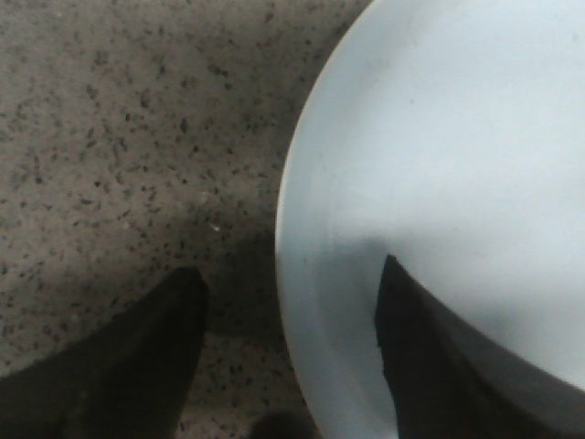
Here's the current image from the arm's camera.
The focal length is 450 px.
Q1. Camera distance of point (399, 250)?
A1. approximately 13.2 cm

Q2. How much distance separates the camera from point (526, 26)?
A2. approximately 13.5 cm

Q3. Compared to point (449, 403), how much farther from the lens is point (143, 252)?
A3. approximately 4.9 cm

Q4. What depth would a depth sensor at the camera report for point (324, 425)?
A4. approximately 12.4 cm

